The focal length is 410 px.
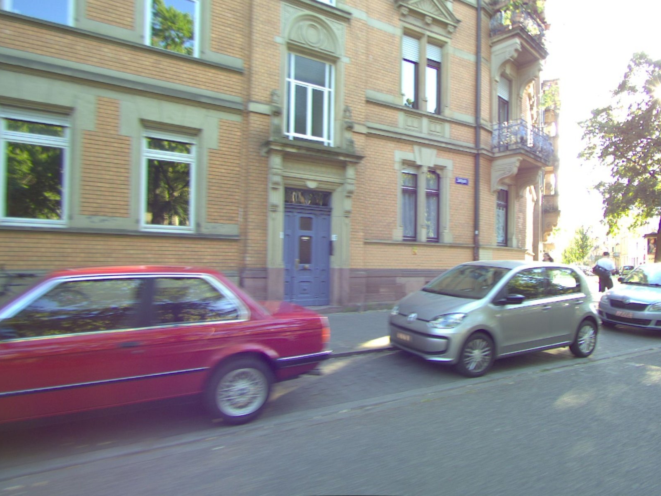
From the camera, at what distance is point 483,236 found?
12.7 metres

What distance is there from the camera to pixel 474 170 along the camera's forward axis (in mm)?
12438

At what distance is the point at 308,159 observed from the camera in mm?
9765

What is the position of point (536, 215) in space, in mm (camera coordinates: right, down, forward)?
(11508, -1738, 22074)

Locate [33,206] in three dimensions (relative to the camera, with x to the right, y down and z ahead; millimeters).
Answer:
(-8759, -1194, 12680)

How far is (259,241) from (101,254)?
3.05m

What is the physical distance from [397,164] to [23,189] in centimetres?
992

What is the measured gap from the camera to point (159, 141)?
11483mm

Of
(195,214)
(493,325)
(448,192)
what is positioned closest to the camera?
(493,325)

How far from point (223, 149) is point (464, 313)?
20.9ft

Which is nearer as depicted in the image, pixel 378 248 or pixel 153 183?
pixel 378 248

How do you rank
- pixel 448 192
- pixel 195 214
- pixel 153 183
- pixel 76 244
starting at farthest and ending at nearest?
pixel 153 183 → pixel 448 192 → pixel 195 214 → pixel 76 244

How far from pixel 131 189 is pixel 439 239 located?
808 centimetres

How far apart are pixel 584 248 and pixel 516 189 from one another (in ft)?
171

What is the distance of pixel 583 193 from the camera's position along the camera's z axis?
69.9 feet

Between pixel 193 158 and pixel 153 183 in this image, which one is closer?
pixel 193 158

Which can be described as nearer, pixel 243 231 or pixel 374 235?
pixel 243 231

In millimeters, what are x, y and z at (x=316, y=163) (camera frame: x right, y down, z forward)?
(-326, -1968, 9879)

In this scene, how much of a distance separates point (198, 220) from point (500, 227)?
1040cm

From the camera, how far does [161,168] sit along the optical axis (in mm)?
14753

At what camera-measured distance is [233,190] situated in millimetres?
9196

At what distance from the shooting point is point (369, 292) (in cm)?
1070

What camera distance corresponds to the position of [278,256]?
955cm
